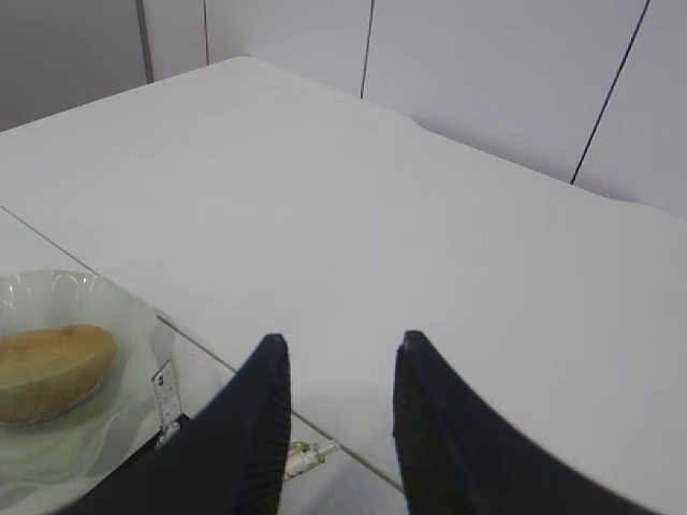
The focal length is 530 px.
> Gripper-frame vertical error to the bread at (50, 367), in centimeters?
down: 18.0
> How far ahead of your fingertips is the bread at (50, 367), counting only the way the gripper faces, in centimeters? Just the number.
22.8
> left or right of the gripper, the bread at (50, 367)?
left
